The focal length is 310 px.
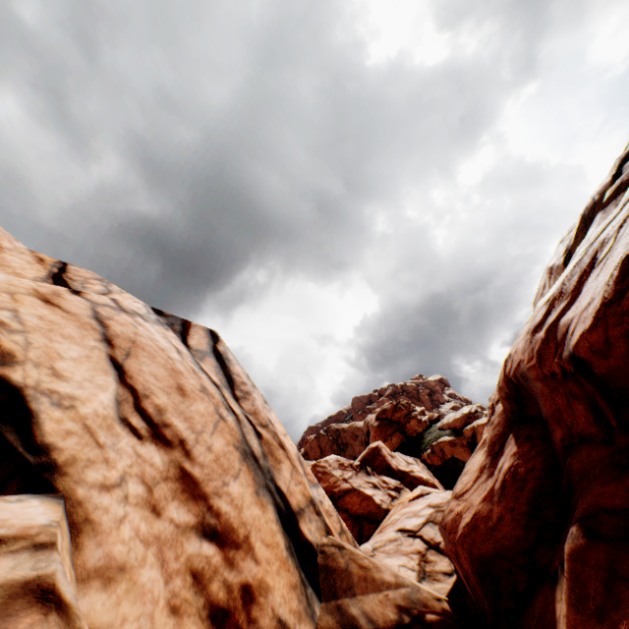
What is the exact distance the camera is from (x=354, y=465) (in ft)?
81.6

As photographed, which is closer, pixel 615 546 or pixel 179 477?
pixel 615 546

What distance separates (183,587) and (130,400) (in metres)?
3.52

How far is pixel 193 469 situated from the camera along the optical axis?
714 cm

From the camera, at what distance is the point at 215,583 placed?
234 inches

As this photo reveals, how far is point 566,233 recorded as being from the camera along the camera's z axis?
14648 mm

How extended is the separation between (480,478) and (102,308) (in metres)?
11.8

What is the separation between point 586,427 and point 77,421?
29.0ft

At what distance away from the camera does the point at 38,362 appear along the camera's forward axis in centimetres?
508

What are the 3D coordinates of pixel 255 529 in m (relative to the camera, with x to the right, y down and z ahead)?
(-1.46, 5.26, 7.70)

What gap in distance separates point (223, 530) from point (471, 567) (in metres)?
6.35

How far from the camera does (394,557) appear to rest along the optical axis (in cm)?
1255

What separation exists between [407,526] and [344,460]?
1130 cm

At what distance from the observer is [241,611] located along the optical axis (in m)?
6.05

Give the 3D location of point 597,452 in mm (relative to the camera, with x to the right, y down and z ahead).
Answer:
(5089, 2487, 5664)

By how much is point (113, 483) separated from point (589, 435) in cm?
833

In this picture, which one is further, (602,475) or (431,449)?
(431,449)

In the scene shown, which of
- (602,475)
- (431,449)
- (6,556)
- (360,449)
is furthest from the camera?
(360,449)

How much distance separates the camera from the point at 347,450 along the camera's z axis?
76312 mm

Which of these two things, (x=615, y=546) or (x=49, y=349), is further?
(x=49, y=349)

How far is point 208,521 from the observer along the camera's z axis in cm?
666

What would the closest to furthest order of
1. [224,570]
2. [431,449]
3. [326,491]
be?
[224,570], [326,491], [431,449]

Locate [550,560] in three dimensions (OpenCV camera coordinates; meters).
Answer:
(4.53, 4.72, 6.03)
